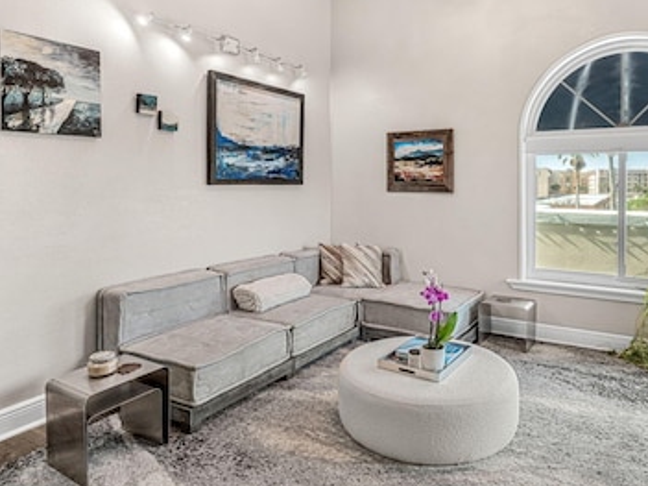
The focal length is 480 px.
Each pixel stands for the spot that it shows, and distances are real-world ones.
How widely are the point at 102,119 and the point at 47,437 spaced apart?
1.85 metres

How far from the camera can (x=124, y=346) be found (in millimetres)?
3050

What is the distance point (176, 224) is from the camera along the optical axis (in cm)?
370

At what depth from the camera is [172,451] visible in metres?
2.64

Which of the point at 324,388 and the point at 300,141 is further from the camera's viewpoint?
the point at 300,141

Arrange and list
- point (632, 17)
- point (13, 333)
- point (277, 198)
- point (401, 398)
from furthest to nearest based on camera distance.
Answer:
1. point (277, 198)
2. point (632, 17)
3. point (13, 333)
4. point (401, 398)

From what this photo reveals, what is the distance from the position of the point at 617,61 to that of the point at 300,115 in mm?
2894

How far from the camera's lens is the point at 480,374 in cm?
261

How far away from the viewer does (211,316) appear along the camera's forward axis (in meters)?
3.60

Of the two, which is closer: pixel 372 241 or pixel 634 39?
pixel 634 39

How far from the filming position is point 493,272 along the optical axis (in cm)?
432

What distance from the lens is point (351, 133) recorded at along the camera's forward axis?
5071 mm

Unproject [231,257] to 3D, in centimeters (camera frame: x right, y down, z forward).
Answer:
(-75, 10, 418)

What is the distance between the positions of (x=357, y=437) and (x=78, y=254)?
79.0 inches

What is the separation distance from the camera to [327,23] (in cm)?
507

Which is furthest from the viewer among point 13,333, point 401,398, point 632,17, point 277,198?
point 277,198

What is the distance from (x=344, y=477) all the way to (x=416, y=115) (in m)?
3.39

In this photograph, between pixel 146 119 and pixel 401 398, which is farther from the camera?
pixel 146 119

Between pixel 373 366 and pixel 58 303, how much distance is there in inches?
75.4

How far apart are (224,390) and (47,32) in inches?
92.1

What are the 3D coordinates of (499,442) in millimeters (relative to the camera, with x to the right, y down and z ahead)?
(910, 1005, 2466)

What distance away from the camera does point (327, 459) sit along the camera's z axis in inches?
98.8

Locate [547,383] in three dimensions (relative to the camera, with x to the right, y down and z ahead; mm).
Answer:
(1559, 957, 3264)
